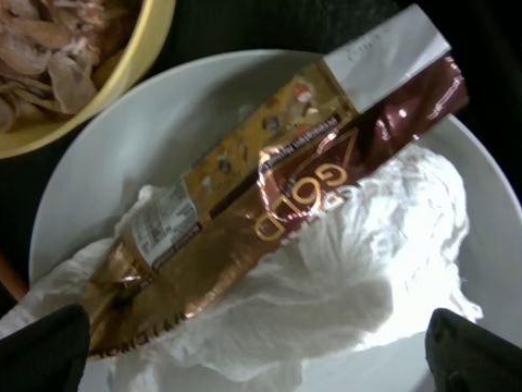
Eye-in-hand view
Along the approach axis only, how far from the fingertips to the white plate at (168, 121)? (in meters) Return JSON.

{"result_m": 0.051}

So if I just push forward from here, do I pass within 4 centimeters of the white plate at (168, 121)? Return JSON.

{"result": false}

